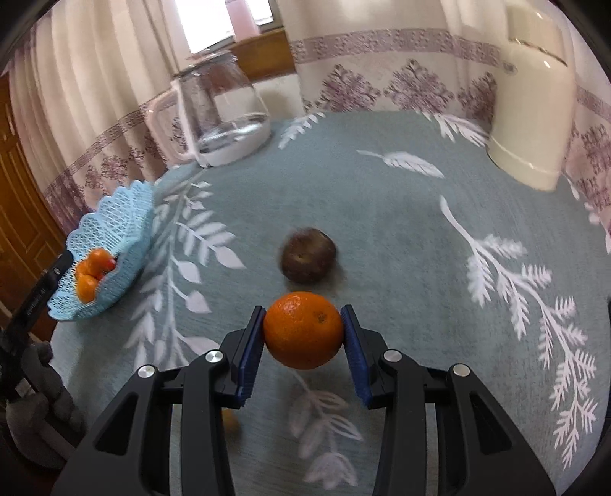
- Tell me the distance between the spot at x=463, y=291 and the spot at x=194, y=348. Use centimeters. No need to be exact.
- It comes to 20cm.
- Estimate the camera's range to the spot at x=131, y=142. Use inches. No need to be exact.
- 21in.
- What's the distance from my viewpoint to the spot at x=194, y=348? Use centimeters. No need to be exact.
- I'd say 15cm.
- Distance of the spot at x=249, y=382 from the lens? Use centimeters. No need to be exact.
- 7cm.
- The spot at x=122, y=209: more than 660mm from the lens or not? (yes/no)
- no
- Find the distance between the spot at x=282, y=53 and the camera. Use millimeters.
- About 389mm.
